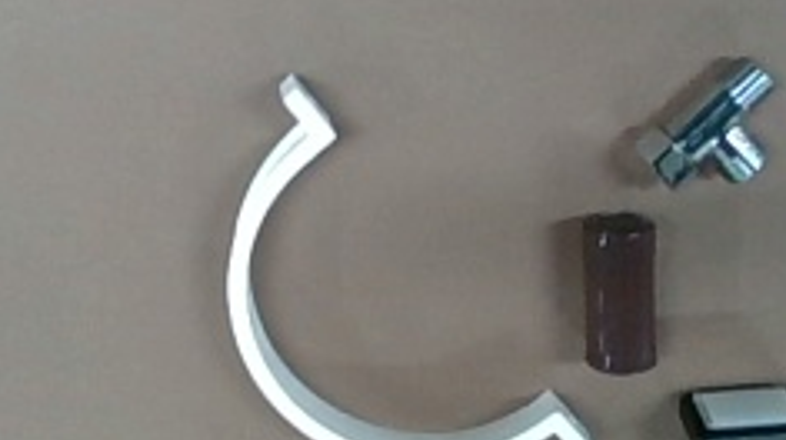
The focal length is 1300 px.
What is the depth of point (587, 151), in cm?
53.0
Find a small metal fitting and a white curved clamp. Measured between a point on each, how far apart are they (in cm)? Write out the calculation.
Small metal fitting: at (707, 135), depth ≈ 51.1 cm
White curved clamp: at (537, 425), depth ≈ 53.5 cm
Gap across the image ≈ 13.6 cm
Depth gap = 53.5 - 51.1 = 2.4 cm
Straight-line distance = √(gap across the image² + depth gap²) = √(13.6² + 2.4²) = 13.8 cm
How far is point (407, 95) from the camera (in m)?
0.523
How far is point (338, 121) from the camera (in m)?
0.524
